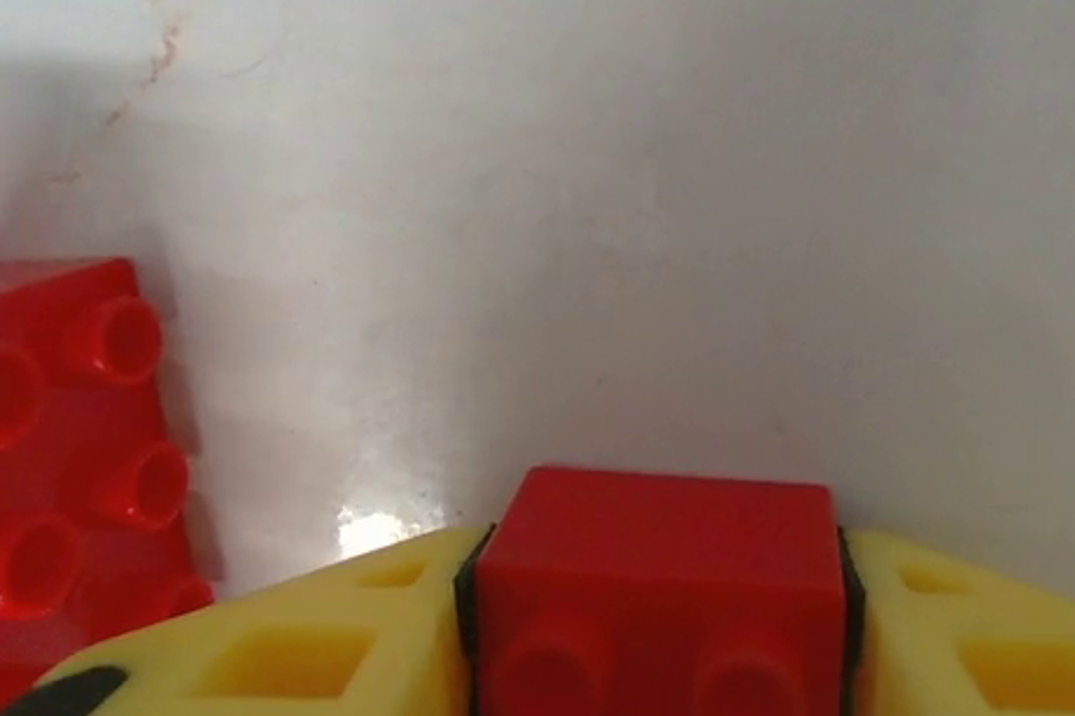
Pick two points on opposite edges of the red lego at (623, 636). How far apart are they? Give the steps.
Physical size ~ 3.0 cm
Endpoints: (479, 636), (842, 636)
Size in the image = 842 - 479 = 363 px
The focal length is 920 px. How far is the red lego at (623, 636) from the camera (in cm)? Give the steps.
Depth = focal length * physical size / size in the image = 920 * 3.0 / 363 = 7.6 cm
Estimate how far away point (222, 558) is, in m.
0.106
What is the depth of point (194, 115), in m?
0.095
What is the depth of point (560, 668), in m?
0.075
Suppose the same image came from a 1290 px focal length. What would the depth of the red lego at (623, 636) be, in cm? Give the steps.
Depth = focal length * physical size / size in the image = 1290 * 3.0 / 363 = 10.7 cm
